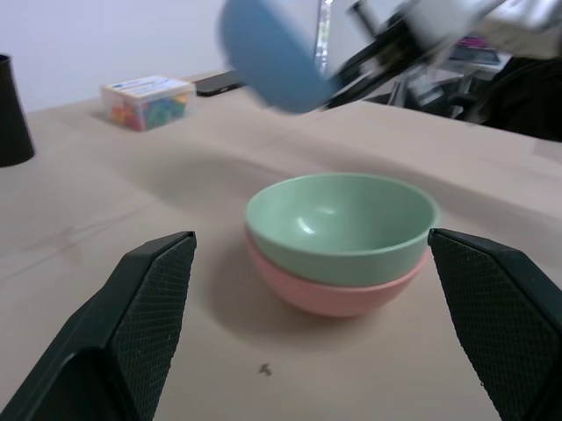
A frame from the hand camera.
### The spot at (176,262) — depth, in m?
Somewhere near 0.085 m.

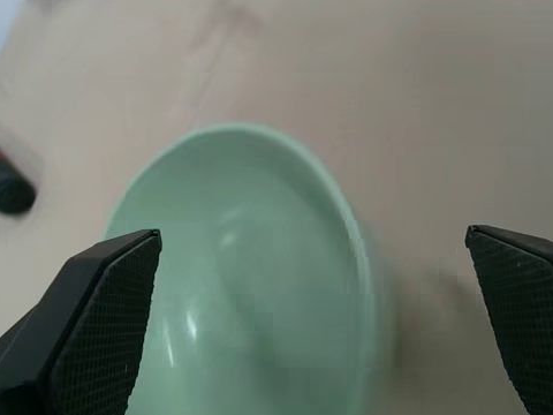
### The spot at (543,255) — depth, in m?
Somewhere near 0.076 m.

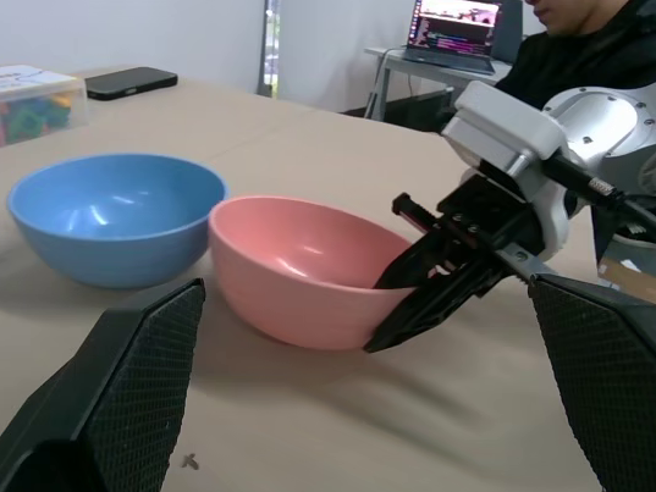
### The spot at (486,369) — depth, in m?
Somewhere near 0.291 m.

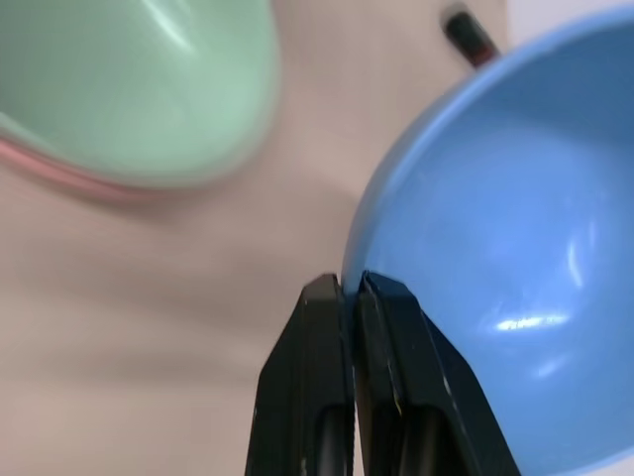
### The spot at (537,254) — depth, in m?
Somewhere near 0.131 m.

